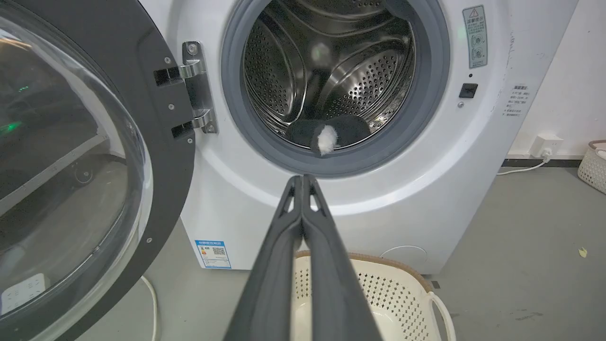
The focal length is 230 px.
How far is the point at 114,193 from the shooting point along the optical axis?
286 mm

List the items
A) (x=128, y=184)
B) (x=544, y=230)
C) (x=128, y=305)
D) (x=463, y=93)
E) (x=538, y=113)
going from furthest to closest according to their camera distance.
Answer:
(x=538, y=113), (x=544, y=230), (x=128, y=305), (x=463, y=93), (x=128, y=184)

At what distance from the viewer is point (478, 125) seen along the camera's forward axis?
361 millimetres

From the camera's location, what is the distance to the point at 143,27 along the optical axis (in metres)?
0.251

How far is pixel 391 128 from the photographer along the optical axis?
432 millimetres

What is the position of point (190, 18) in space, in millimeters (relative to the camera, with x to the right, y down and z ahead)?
(-151, -201, 312)

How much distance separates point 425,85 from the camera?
1.161 feet

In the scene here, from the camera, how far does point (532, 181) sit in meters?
0.920

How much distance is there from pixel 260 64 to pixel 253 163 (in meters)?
0.410

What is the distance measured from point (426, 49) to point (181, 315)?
72.0 cm

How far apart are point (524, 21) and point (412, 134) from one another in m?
0.201

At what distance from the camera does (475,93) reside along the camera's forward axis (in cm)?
34.7

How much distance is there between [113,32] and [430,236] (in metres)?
0.613

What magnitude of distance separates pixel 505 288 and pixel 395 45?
712 millimetres

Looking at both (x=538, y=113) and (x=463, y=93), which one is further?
(x=538, y=113)

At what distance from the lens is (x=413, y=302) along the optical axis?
1.477 feet

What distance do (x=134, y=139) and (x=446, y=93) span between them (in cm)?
43.9

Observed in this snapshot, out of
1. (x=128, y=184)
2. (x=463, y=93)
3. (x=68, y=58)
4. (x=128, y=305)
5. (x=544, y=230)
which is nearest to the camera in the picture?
(x=68, y=58)

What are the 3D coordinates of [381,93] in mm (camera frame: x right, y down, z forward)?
(252, -223, 720)

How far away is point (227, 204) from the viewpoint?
0.466 m

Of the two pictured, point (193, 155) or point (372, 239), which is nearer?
point (193, 155)

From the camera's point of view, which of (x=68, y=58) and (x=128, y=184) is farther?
(x=128, y=184)

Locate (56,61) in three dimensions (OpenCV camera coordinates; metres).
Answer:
(-0.226, -0.096, 0.202)
